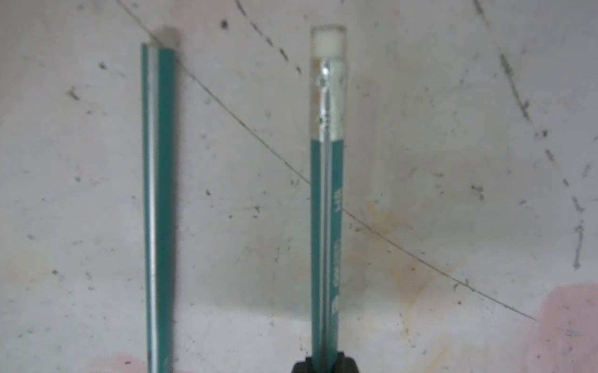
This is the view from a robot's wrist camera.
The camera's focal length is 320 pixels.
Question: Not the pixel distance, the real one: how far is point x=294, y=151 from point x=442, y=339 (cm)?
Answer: Approx. 9.0 centimeters

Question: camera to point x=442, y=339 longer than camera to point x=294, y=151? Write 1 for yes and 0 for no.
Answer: 1

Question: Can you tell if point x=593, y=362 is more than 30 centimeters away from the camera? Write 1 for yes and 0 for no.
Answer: 0

